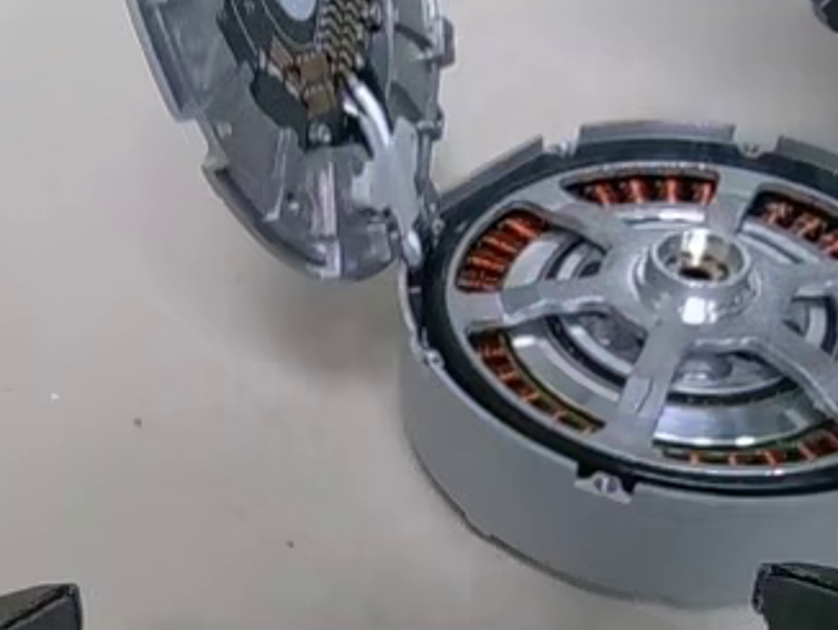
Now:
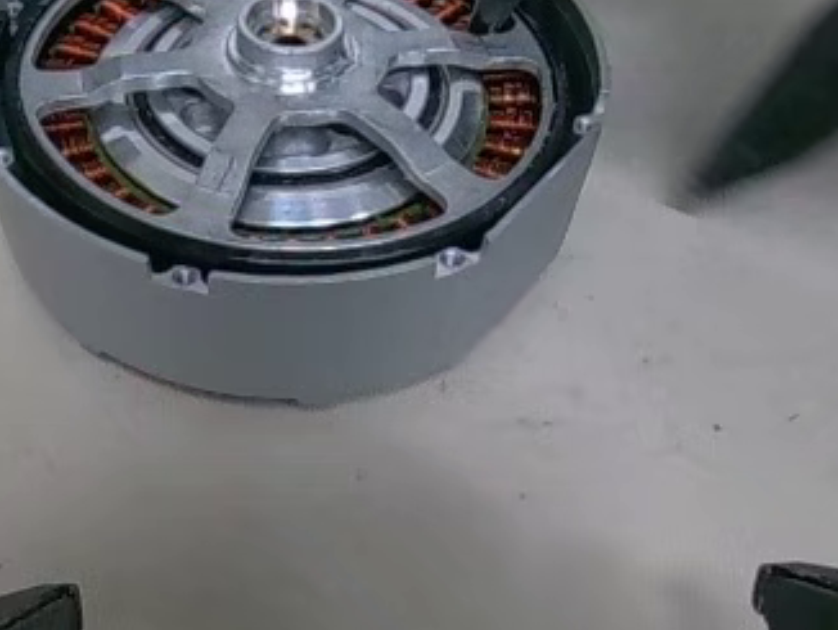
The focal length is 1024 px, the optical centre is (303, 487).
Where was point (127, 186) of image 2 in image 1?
[537, 391]
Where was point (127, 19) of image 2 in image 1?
[531, 238]
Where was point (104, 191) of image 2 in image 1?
[515, 393]
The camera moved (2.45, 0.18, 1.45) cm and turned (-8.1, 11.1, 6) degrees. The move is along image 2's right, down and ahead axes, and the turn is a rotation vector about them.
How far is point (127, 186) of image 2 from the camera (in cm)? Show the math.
Same point in image 1: (537, 391)
Lens distortion: small
Without the rotation = (537, 391) rotated by (8.1, -11.1, -6) degrees = (319, 232)
Disparity in x = 319 - 127 = 192 px
Pixels from centre = 319 - 303 = 16 px
Depth = (focal length * move right - pixels from centre * move ahead) / disparity = (1024 * 2.45 - 16 * 1.45) / 192 = (2508.8 - 23.2) / 192 = 2485.6 / 192 = 12.9 cm
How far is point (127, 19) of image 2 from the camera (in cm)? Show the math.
Same point in image 1: (531, 238)
Lens distortion: small
Without the rotation = (531, 238) rotated by (8.1, -11.1, -6) degrees = (299, 72)
Disparity in x = 299 - 127 = 172 px
Pixels from centre = 299 - 303 = -4 px
Depth = (focal length * move right - pixels from centre * move ahead) / disparity = (1024 * 2.45 - (-4) * 1.45) / 172 = (2508.8 - (-5.8)) / 172 = 2514.6 / 172 = 14.6 cm
